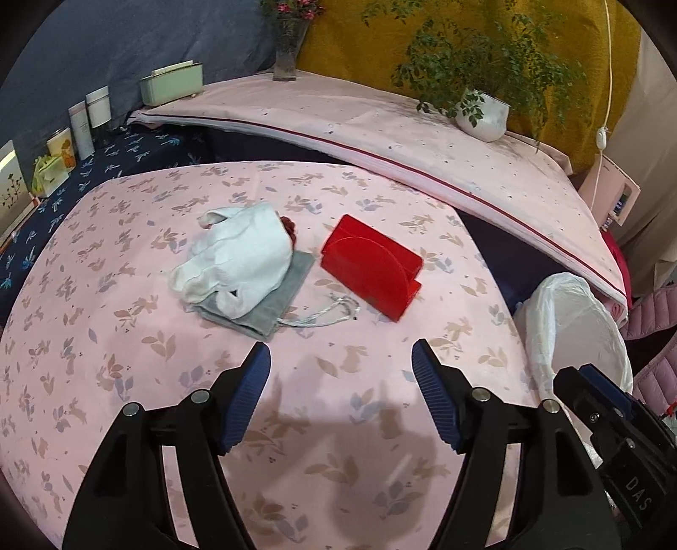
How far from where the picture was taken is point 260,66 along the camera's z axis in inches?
33.52

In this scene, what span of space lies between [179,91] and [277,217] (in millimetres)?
736

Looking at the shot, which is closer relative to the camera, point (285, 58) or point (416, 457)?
point (416, 457)

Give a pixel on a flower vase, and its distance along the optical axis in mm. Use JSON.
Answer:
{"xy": [287, 59], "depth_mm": 745}

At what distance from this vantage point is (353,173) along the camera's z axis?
37.4cm

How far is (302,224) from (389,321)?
142 mm

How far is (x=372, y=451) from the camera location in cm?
14.5

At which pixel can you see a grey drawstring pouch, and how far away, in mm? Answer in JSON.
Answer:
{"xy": [258, 317], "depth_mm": 187}

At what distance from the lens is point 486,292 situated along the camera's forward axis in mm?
249

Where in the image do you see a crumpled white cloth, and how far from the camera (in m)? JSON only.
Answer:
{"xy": [240, 258], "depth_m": 0.192}

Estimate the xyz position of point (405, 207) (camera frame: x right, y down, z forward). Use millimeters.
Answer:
(87, -90, 332)

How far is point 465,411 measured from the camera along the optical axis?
69mm

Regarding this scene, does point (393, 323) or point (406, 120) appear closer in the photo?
point (393, 323)

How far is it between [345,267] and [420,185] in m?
0.22

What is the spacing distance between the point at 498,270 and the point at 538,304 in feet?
0.82

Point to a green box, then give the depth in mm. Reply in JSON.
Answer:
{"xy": [171, 85], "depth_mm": 488}

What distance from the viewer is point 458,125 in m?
0.63

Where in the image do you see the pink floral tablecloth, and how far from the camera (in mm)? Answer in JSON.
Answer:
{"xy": [126, 338], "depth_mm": 164}

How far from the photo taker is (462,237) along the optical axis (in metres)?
0.31

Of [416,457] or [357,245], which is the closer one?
[416,457]

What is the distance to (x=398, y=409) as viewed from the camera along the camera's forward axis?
6.58 inches

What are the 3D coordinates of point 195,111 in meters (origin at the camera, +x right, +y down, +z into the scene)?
(-0.338, -0.383, 0.453)

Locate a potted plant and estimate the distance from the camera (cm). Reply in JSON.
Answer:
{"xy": [486, 114], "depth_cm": 51.1}
